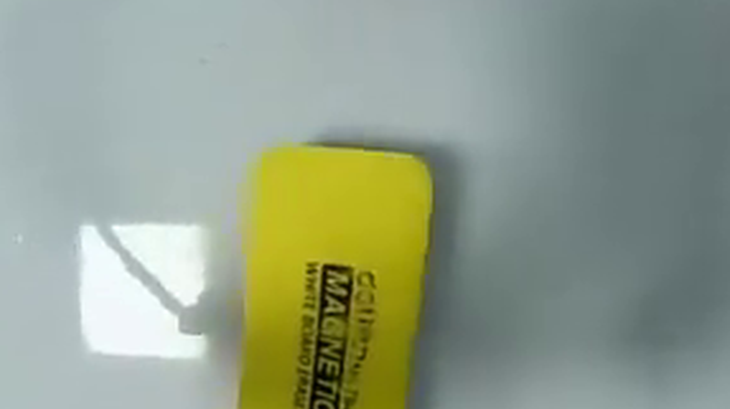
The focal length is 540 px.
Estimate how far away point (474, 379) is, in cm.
16.6
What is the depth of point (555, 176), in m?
0.160
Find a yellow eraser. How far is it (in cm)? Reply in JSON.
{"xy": [337, 237], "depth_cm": 14.5}
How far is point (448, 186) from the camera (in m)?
0.165
